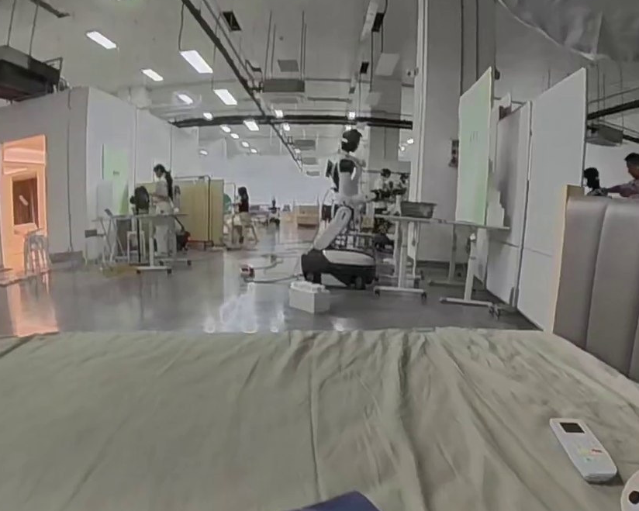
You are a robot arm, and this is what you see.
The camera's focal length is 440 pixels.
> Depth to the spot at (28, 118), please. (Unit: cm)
636.0 cm.
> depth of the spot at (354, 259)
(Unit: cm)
415.7 cm.
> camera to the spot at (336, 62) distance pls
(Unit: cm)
758.6 cm.
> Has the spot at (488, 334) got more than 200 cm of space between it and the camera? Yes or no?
No.
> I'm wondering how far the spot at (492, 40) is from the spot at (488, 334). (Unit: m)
6.152 m.
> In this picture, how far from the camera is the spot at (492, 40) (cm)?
571.4 cm.
